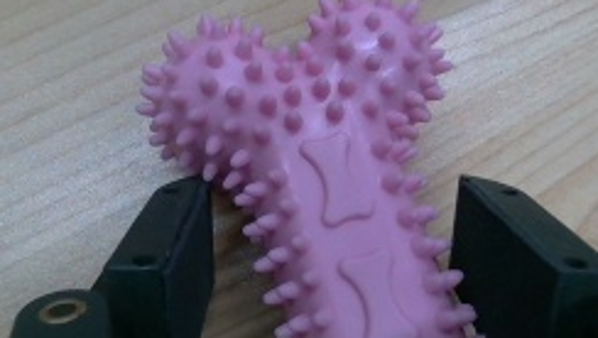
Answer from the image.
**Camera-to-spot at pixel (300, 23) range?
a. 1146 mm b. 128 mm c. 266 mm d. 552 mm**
b.

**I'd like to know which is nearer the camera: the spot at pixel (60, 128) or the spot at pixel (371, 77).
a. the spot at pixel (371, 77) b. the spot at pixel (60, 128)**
a.

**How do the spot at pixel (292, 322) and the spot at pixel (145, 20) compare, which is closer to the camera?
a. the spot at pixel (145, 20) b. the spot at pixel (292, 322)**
b.

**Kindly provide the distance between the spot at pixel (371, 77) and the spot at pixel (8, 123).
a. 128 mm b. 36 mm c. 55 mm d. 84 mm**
d.

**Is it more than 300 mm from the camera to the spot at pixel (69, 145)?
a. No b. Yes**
a.

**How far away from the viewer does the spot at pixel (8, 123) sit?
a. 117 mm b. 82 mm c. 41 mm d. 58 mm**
a.

